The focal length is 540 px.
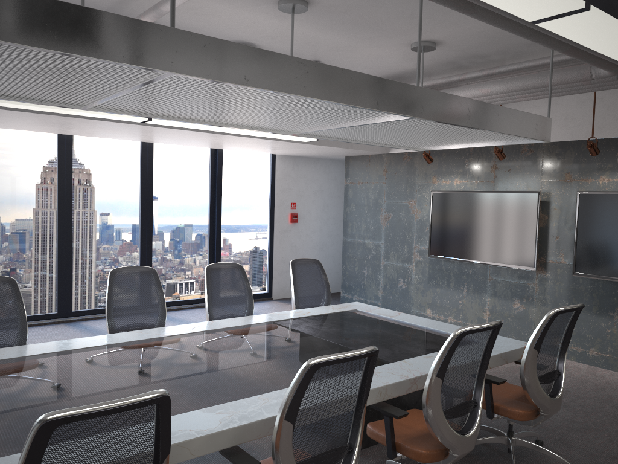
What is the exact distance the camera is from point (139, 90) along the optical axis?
2.83m

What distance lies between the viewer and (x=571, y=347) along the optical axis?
6207mm

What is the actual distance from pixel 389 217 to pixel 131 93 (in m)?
5.93

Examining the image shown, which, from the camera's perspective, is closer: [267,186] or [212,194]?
[212,194]

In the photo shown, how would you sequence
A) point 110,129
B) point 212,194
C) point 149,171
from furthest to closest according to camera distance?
1. point 212,194
2. point 149,171
3. point 110,129

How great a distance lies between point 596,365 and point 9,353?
19.0 ft

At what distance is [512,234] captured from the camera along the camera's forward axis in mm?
6626

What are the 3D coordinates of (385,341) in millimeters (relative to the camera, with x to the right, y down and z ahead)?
(563, 802, 3918)

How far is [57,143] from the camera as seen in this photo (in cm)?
720

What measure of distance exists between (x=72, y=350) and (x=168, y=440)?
1990mm

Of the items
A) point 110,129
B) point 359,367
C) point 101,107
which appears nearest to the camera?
point 359,367

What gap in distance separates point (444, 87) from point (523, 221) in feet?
6.18

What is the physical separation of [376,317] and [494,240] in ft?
9.22

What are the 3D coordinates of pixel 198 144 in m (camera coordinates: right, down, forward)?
(-1.61, -1.28, 7.80)

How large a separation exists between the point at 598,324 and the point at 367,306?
2.78 metres

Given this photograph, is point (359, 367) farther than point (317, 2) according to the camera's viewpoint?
No

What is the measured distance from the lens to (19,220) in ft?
22.9

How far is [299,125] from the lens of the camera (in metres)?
3.96

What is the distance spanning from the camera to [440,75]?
21.7 feet

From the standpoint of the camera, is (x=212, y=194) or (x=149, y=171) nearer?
(x=149, y=171)

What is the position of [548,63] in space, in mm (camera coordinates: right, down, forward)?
(2260, -1589, 5043)

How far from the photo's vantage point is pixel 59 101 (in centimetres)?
325

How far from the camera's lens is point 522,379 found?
336 cm
